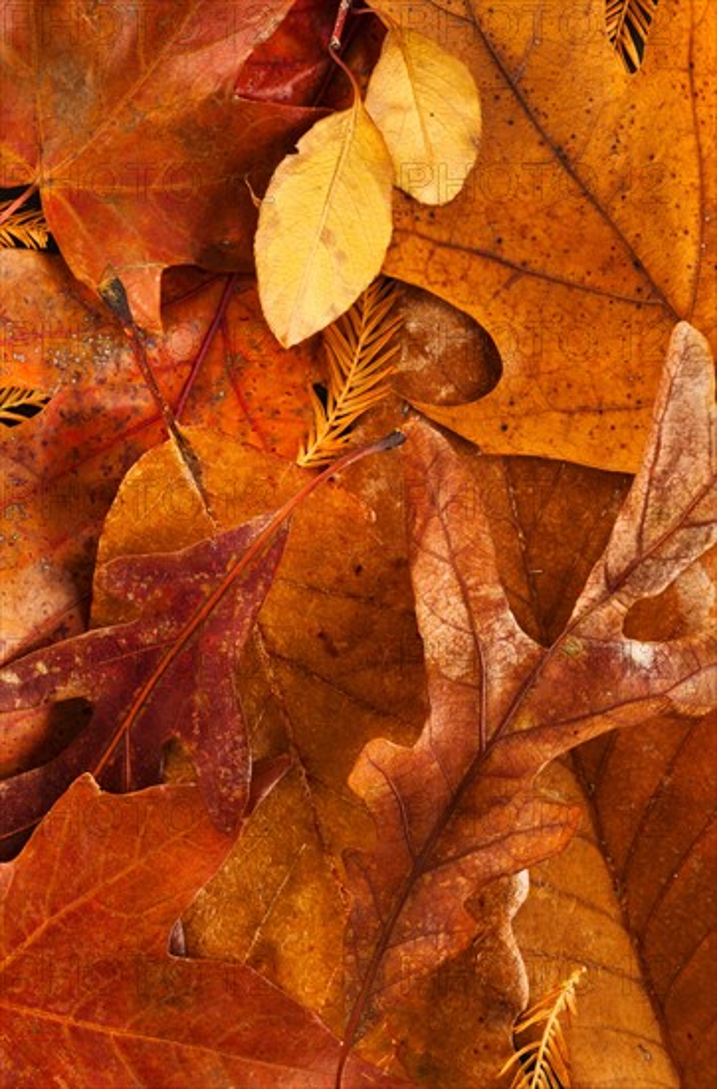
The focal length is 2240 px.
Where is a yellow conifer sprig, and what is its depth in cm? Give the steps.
Location: (353, 371)
Edges: (315, 468), (389, 280)
Size in the image = sqrt((389 - 315)^2 + (468 - 280)^2) = 202 px
Real size: about 4.4 cm
Depth = focal length * real size / size in the image = 2240 * 4.4 / 202 = 48.8 cm
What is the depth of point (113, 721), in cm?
46.8
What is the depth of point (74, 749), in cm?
46.9
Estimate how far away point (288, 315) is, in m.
0.467
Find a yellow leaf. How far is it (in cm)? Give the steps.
Location: (323, 224)
Edges: (286, 345), (359, 99)
Size in the image = sqrt((359 - 286)^2 + (345 - 99)^2) = 257 px
Real size: about 5.3 cm
Depth = focal length * real size / size in the image = 2240 * 5.3 / 257 = 46.2 cm
